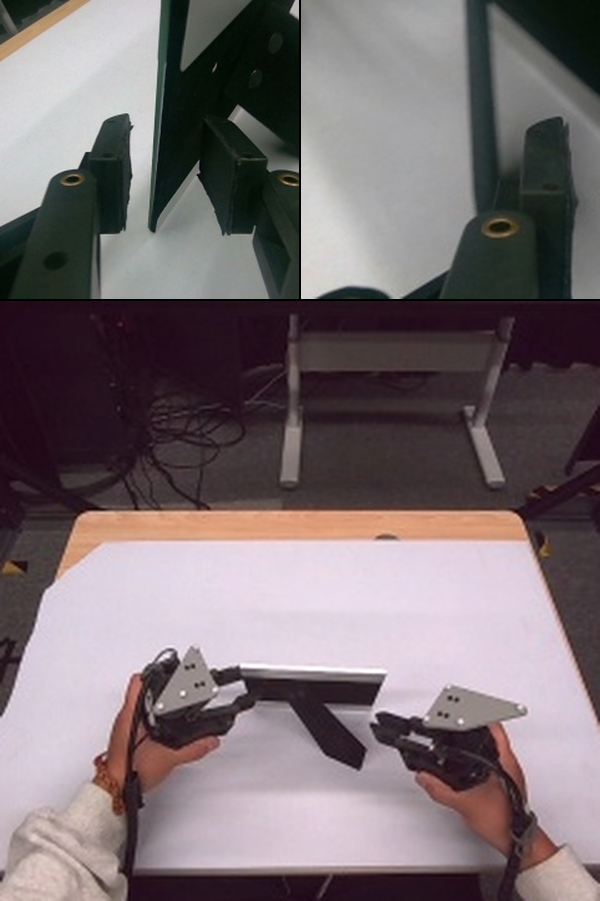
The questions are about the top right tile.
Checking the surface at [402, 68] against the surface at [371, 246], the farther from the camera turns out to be the surface at [402, 68].
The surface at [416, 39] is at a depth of 26.1 cm.
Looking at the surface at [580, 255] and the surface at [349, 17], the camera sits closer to the surface at [580, 255].
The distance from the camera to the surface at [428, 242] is 17.7 cm.
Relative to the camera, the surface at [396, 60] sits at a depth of 25.1 cm.
